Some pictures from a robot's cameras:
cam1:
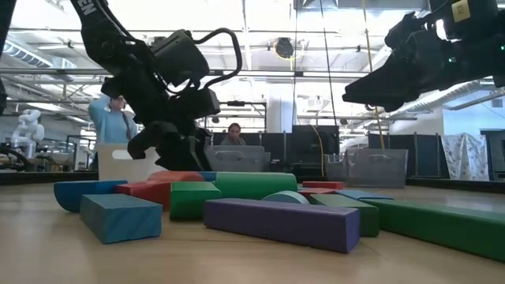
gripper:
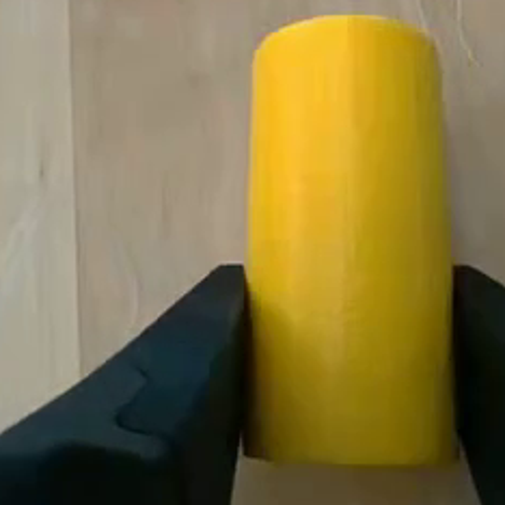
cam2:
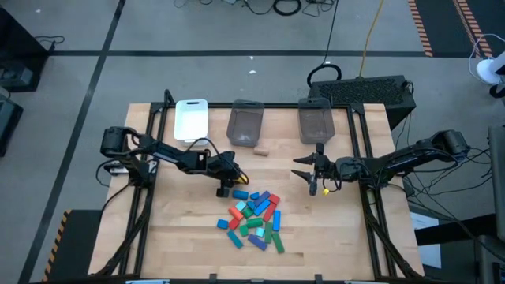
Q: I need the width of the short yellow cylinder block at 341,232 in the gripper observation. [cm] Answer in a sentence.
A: I'd say 2.8 cm.
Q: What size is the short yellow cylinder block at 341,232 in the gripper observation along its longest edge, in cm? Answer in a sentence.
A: My estimate is 6.0 cm.
